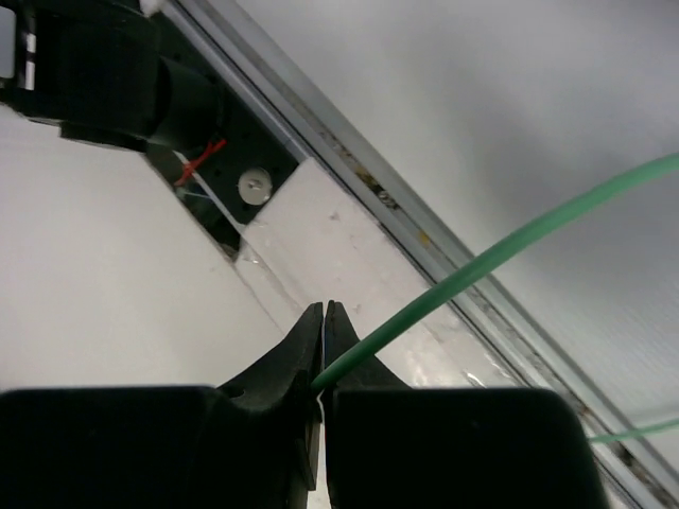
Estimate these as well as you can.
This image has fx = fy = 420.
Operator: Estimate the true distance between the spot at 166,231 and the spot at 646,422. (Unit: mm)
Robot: 388 millimetres.
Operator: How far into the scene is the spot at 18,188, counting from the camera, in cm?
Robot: 47.4 centimetres.
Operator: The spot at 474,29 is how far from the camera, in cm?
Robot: 26.5 centimetres.
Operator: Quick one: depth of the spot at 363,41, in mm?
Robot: 297 millimetres.
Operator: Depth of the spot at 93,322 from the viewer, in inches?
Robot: 17.1 inches.
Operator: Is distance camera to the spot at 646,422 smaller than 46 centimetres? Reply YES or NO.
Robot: YES.
